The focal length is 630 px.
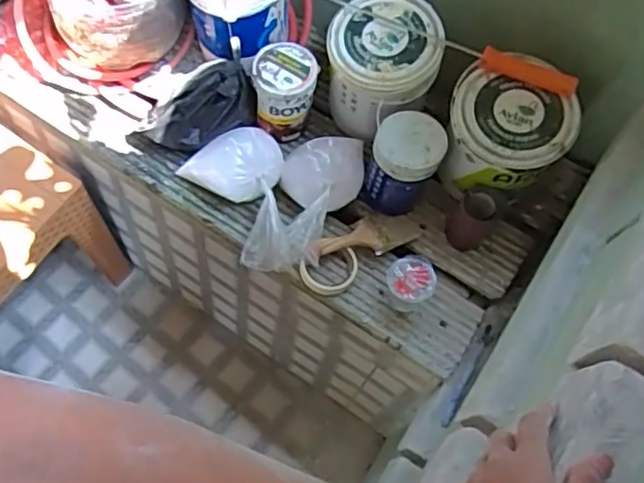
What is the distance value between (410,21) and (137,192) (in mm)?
564

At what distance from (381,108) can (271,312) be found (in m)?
0.476

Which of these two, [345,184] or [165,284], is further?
[165,284]

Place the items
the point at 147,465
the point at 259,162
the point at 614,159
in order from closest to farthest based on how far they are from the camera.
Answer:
the point at 147,465, the point at 614,159, the point at 259,162

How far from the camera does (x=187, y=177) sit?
1.112 m

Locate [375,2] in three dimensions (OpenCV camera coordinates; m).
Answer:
(0.085, -0.391, 1.060)

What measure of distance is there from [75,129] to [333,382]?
762 millimetres

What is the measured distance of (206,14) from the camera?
1.121 m

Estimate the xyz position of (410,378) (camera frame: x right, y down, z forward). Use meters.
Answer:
(0.153, 0.241, 1.121)

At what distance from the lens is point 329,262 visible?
108.4cm

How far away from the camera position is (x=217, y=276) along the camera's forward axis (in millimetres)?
1288

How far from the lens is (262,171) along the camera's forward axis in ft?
3.471

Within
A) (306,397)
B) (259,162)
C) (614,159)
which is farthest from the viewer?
(306,397)

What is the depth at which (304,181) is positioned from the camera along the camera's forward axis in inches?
42.68

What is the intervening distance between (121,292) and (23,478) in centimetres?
136.1

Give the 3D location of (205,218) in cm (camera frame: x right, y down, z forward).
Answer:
(-20.8, -4.0, 110.4)

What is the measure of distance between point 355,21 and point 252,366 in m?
0.852

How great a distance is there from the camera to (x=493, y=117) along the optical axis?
0.998 metres

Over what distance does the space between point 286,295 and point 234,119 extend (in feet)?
1.077

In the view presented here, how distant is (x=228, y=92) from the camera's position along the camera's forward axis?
1053 mm

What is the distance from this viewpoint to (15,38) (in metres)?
1.159

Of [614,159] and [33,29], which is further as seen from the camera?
[33,29]
